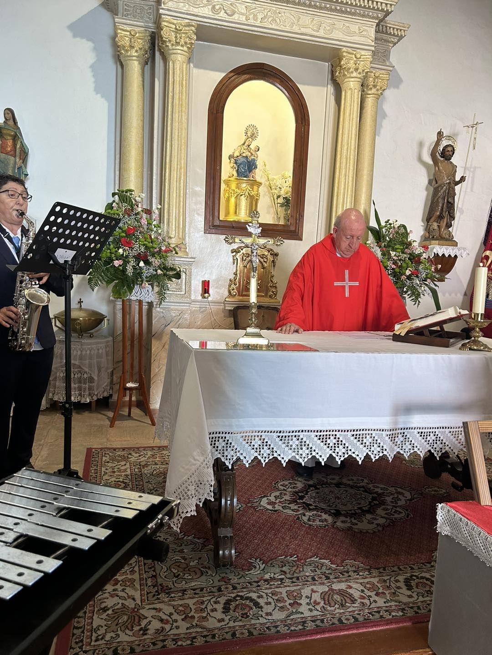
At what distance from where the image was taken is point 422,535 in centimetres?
299

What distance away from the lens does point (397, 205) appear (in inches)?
288

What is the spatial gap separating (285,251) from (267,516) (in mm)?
4196

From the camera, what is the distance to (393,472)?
159 inches

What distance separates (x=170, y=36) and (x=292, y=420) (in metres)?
4.96

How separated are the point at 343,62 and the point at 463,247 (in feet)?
10.6

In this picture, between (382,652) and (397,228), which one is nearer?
(382,652)

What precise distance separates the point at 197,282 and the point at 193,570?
4.35 metres

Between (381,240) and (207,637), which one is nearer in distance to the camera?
(207,637)

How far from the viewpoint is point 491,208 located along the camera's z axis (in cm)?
774

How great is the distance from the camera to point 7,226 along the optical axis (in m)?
3.18

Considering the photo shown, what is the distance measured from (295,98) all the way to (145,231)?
2988 millimetres

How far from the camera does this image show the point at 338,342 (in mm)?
2979

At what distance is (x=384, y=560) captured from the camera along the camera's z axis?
2.70 metres

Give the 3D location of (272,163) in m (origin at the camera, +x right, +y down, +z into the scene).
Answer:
(0.35, -2.16, 6.88)

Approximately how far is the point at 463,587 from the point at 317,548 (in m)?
1.01

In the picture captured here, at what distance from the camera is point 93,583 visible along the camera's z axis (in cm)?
112

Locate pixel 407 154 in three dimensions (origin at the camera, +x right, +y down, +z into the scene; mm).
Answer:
(2264, -2431, 7332)

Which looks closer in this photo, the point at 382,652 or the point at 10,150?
the point at 382,652

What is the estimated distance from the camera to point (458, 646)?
188cm

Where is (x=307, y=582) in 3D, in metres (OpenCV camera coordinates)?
(0.29, 1.20, 2.46)
